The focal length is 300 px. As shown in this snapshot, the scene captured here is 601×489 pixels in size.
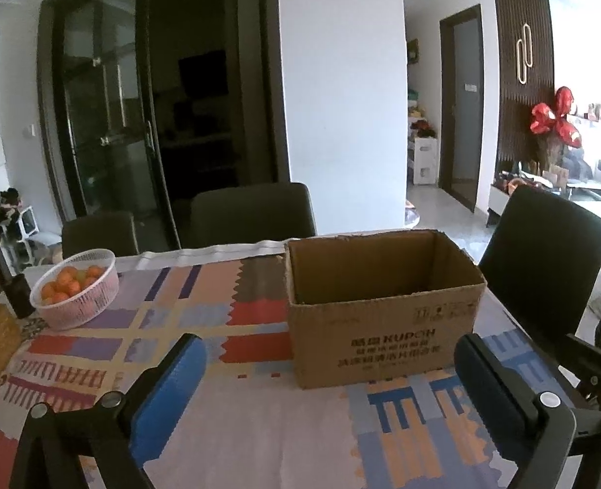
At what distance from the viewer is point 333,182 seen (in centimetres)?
149.1

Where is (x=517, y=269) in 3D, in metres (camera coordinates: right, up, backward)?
(0.623, -0.072, -0.707)

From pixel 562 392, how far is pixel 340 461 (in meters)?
0.327

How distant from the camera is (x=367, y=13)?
1.101m

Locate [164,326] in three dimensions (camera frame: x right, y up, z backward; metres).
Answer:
(-0.256, -0.149, -0.512)

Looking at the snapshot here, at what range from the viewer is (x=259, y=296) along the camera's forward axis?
0.578 m

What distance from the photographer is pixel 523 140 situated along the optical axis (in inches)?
78.97

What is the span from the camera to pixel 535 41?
5.052 feet

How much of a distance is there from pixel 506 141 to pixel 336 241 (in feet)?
8.189

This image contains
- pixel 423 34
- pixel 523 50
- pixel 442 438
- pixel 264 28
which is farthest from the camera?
pixel 423 34

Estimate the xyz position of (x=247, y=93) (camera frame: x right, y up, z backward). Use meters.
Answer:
(-0.297, 0.792, -1.448)

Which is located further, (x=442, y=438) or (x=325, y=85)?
(x=325, y=85)

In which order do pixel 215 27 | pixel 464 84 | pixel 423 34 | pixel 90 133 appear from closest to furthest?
pixel 215 27 → pixel 90 133 → pixel 464 84 → pixel 423 34

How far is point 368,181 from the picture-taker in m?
1.492

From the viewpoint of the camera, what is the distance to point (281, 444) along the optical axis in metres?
0.301

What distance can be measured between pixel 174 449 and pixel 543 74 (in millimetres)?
3168

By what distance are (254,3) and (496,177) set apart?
7.466ft

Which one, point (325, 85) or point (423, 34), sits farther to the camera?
point (423, 34)

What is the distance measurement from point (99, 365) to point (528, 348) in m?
0.722

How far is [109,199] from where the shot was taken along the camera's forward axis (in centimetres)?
164.4

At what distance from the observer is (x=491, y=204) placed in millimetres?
2241

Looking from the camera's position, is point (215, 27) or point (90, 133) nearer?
point (215, 27)

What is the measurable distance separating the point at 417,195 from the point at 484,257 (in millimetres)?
2581
